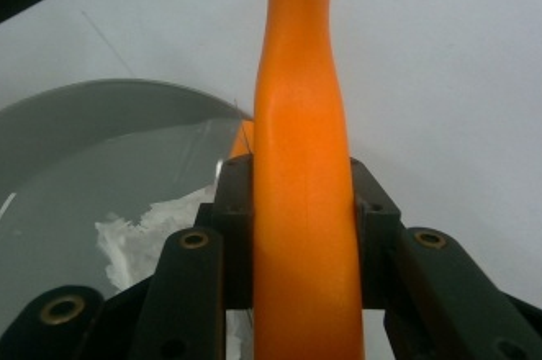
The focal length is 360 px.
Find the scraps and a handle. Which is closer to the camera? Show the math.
Scraps: pixel (141, 234), depth ≈ 17.8 cm
Handle: pixel (300, 131), depth ≈ 8.8 cm
Comparison: 8.8 < 17.8
Closer to the camera: handle
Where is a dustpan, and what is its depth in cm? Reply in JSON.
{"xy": [77, 182], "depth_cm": 19.5}
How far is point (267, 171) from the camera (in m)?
0.085
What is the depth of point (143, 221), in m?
0.181
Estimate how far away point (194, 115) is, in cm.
19.8
